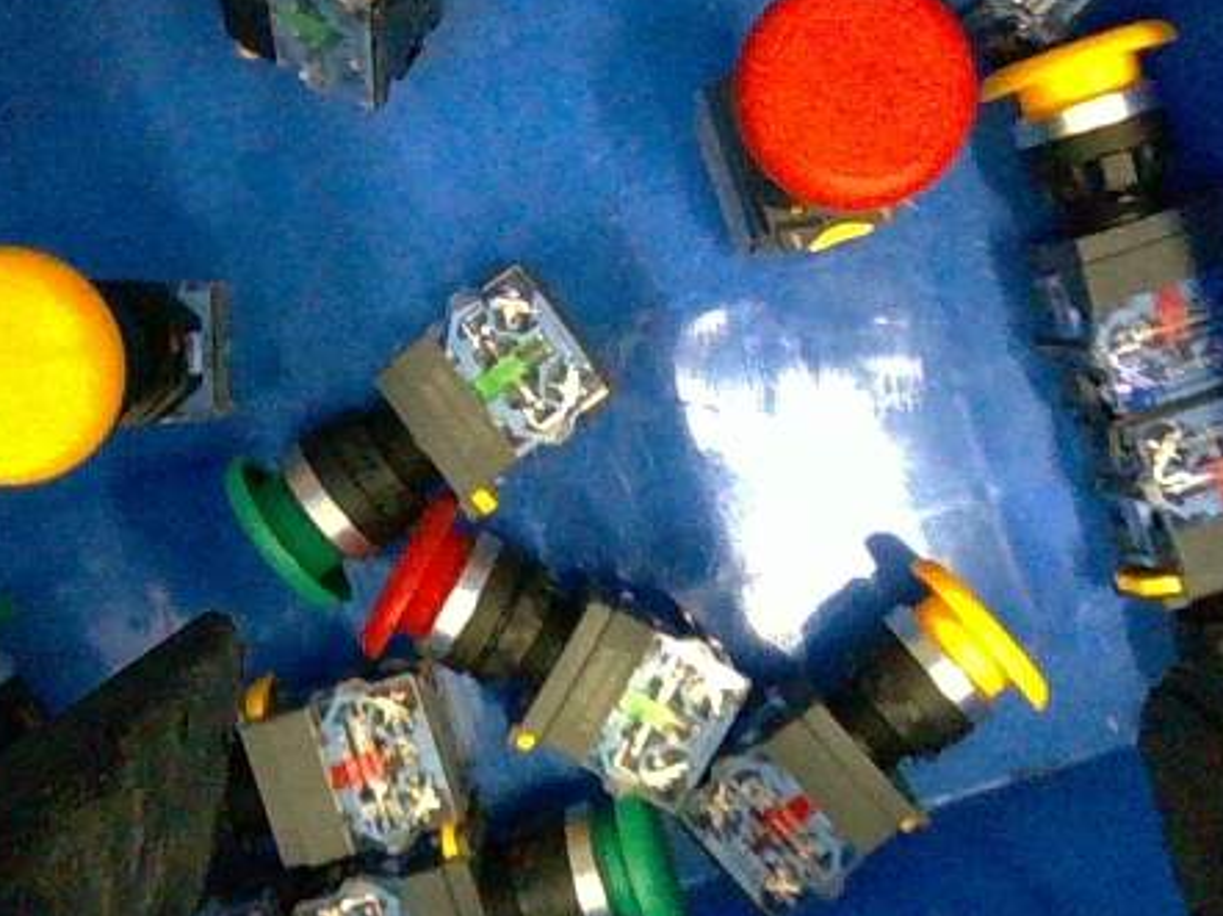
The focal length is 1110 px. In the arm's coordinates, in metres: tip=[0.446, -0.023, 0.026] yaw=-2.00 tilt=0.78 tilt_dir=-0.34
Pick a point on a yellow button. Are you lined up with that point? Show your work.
Yellow button: at (1, 366)
Where the gripper would land if lowered straight down: (669, 691)
Error right in the picture ≈ -0.106 m
Error up in the picture ≈ 0.046 m
Picture right, in the arm's axes = (cos(yaw), sin(yaw)) = (cos(-2.00), sin(-2.00)) = (-0.416, -0.909)
Picture up, in the arm's axes = (-sin(yaw), cos(yaw)) = (0.909, -0.416)
Move = error right * picture right + error up * picture up = -0.106 * (-0.416, -0.909) + 0.046 * (0.909, -0.416) = (0.086, 0.077) m
New position = tip + move = (0.446, -0.023) + (0.086, 0.077) = (0.532, 0.054) m
Length of the move = sqrt(0.086^2 + 0.077^2) = 0.115 m
Lined up (within 0.02 m)? 0.115 >= 0.02, so no
